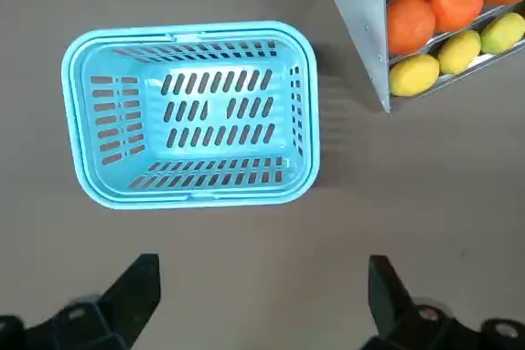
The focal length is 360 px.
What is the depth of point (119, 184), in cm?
50.1
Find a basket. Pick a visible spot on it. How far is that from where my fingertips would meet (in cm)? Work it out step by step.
Where the fingertips would meet: at (266, 260), depth ≈ 15.6 cm
Basket: at (301, 104), depth ≈ 48.6 cm
Ahead = object depth − fingertip depth = 48.6 − 15.6 = 33.0 cm
Right of the fingertips ≈ 3.0 cm
Down from the fingertips ≈ -10.7 cm
Distance = √(ahead² + right² + down²) = √(33.0² + 3.0² + (-10.7)²) = 34.8 cm
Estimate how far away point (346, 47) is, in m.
0.609
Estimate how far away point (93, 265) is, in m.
0.676
